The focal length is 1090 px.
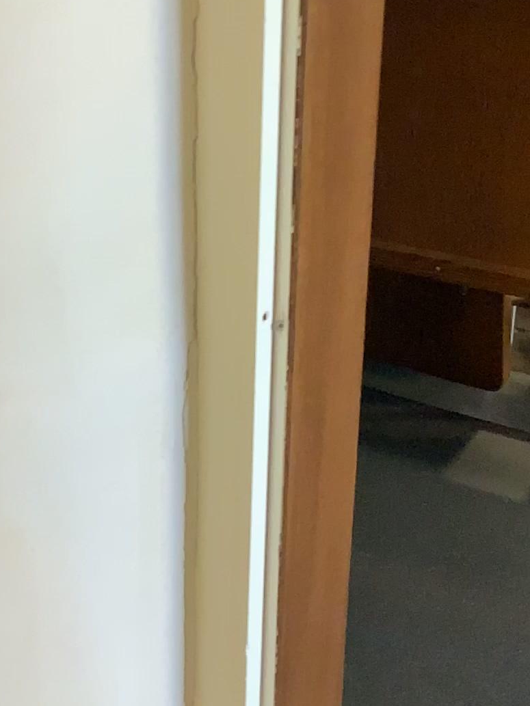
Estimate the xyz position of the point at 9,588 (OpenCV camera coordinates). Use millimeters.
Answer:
(-165, 152, 730)

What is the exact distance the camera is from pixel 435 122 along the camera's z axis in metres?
1.61

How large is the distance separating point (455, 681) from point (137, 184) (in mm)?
734

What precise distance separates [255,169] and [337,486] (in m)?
0.29

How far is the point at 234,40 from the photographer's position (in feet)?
2.14

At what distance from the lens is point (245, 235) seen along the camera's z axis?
2.29ft

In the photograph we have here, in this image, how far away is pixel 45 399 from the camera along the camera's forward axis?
0.69 meters

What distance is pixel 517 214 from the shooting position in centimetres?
159

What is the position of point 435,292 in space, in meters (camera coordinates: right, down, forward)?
(0.29, -0.11, 1.87)

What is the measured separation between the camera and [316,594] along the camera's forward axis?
2.91 ft

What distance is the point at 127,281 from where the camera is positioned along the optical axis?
70 cm

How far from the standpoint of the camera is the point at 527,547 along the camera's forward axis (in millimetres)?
1426

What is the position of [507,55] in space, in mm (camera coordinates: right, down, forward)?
(341, -418, 1497)

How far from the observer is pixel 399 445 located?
1693 millimetres
